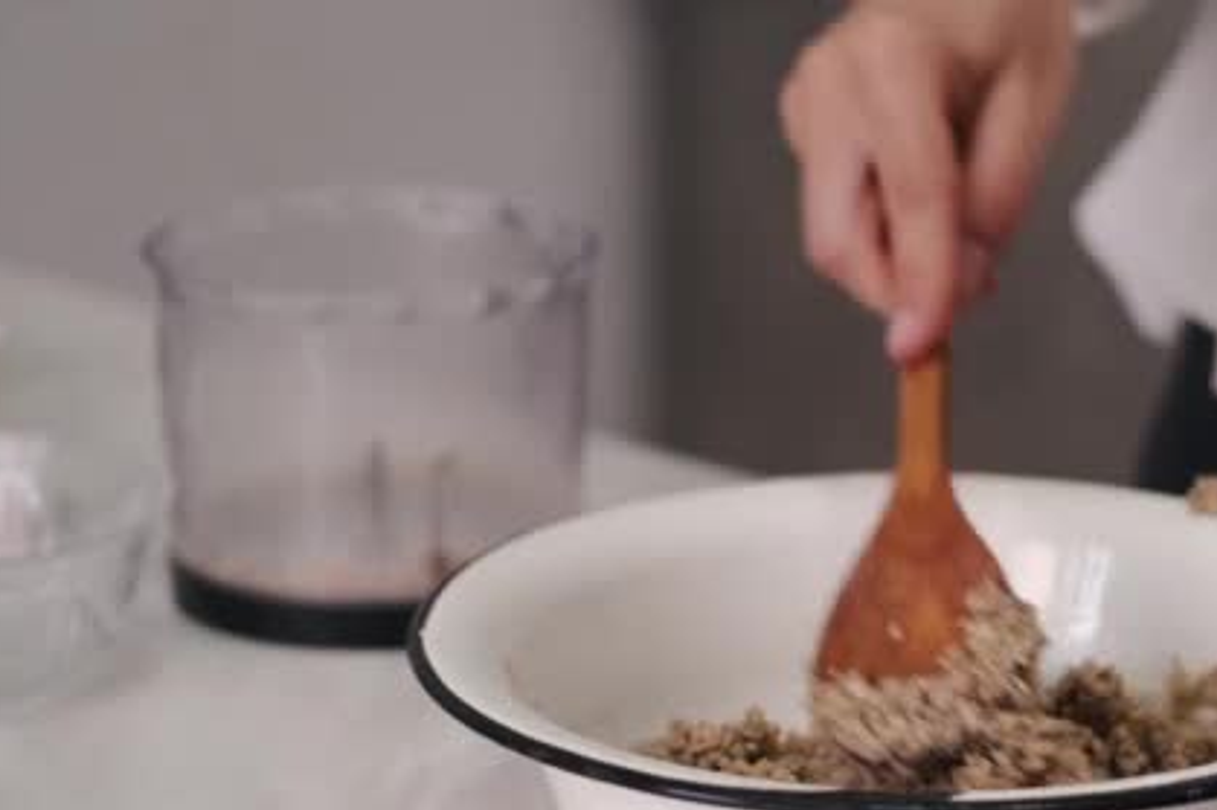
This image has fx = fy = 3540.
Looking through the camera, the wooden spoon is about 44 inches away.
